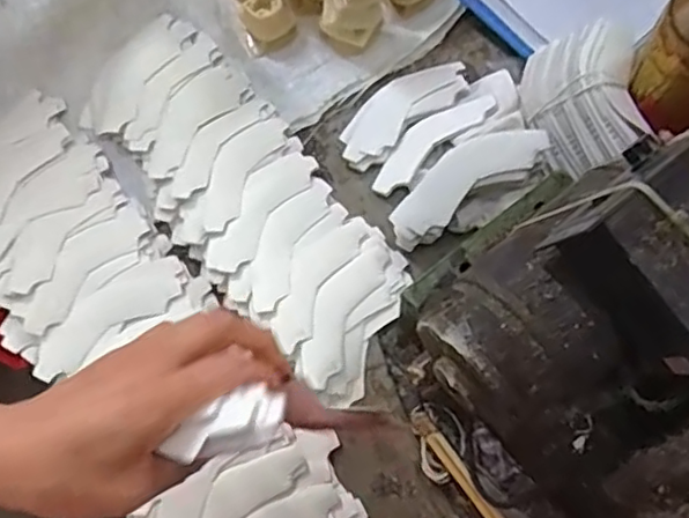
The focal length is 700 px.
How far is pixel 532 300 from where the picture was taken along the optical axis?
0.354 m

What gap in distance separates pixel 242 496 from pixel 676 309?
30.4 centimetres

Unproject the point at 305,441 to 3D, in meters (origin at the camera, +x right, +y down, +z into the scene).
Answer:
(-0.027, 0.127, 0.484)

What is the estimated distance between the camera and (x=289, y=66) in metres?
0.621

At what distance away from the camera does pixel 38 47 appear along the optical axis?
0.646m

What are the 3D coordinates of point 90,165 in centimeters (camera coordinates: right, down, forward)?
(-21.0, -7.7, 57.6)

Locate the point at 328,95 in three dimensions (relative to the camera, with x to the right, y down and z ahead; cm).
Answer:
(-1.4, -14.2, 60.3)

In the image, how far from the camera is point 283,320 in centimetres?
50.9

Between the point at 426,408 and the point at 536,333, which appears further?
the point at 426,408

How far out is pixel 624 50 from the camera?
518mm

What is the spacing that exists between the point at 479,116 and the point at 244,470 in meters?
0.327

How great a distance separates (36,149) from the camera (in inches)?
22.98

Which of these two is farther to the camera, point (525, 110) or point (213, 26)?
point (213, 26)

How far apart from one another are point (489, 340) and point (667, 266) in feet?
0.297

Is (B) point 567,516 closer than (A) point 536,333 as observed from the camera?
No

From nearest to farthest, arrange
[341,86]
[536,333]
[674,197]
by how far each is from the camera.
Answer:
1. [674,197]
2. [536,333]
3. [341,86]

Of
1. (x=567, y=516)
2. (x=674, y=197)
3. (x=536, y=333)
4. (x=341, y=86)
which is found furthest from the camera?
(x=341, y=86)

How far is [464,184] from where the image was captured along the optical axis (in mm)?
512

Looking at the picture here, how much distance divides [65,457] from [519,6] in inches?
20.27

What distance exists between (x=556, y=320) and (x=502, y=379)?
0.133ft

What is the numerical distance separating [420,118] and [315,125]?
0.089 metres

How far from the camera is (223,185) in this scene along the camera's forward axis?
0.558m

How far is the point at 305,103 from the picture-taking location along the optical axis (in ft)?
1.972
